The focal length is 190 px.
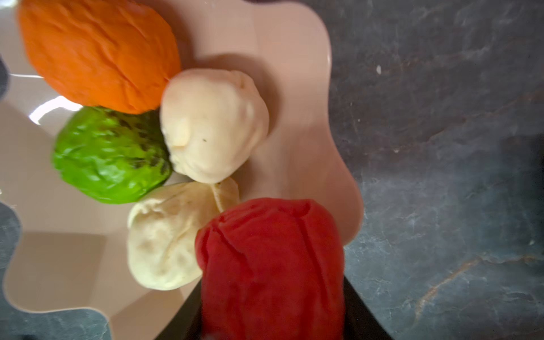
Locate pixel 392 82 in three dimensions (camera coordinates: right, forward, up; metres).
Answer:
(0.102, 0.157, 0.063)

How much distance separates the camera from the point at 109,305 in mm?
149

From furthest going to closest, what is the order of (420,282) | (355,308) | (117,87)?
(420,282) → (117,87) → (355,308)

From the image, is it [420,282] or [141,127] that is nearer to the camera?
[141,127]

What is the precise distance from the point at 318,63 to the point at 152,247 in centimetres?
13.6

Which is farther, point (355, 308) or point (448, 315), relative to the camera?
point (448, 315)

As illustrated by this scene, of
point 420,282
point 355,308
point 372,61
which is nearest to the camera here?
point 355,308

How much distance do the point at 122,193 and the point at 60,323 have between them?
9.00 inches

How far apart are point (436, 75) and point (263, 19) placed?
14.7 cm

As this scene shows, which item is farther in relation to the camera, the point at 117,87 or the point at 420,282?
the point at 420,282

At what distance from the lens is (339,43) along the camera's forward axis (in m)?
0.156

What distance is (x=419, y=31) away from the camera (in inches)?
5.92

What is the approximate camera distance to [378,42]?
154 mm

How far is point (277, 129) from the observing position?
0.462ft

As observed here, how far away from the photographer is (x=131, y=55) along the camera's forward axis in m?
0.099

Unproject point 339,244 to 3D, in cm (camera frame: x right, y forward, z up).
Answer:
(2.9, 7.6, -3.0)

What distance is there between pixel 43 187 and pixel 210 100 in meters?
0.175

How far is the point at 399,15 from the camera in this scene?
0.150 meters

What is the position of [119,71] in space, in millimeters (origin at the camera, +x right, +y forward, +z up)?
(-78, 100, 46)

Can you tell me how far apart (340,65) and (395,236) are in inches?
5.90

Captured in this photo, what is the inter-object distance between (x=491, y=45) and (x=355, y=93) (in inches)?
4.19

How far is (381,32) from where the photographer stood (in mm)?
152

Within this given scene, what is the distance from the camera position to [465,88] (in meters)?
0.154
